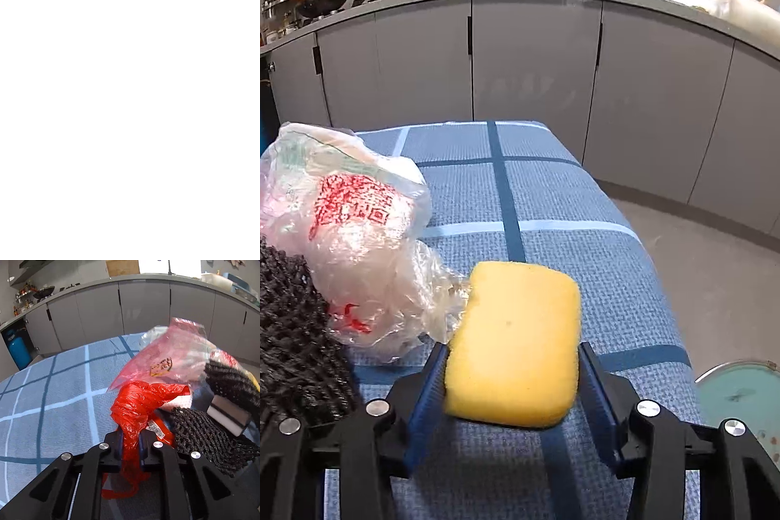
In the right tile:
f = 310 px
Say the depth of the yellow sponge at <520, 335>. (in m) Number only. 0.117
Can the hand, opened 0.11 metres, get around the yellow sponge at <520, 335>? yep
